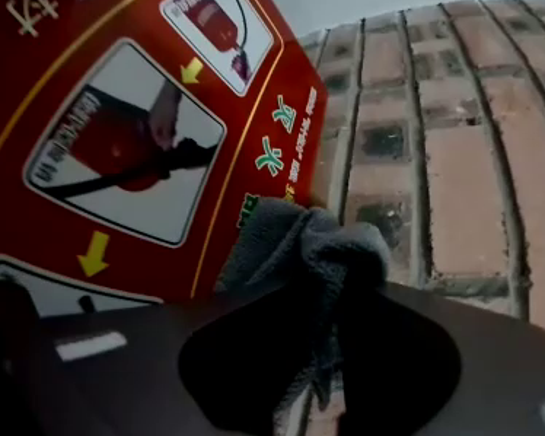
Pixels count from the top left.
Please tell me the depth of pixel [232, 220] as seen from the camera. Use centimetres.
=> 11.6
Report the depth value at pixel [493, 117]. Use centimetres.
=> 10.1
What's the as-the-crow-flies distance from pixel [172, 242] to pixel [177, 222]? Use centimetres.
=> 0.8
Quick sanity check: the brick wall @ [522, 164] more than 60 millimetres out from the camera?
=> Yes
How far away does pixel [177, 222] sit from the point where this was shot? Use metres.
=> 0.090
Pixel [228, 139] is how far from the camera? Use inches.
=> 4.2
